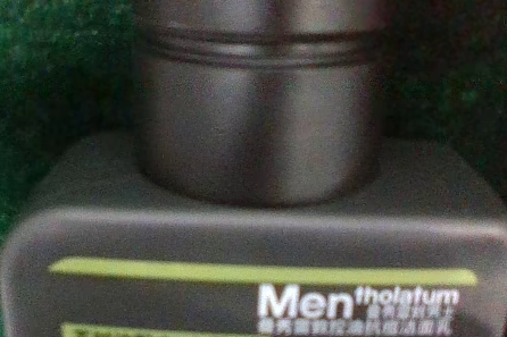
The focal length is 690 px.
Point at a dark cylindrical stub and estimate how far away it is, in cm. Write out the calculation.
Location: (260, 81)
Opposite edges: (139, 98), (379, 98)
Apparent size = 379 - 139 = 240 px
Physical size: about 2.7 cm
Distance = focal length * physical size / apparent size = 690 * 2.7 / 240 = 7.8 cm
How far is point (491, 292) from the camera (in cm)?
8.0
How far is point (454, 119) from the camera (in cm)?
10.4
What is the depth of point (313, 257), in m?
0.077
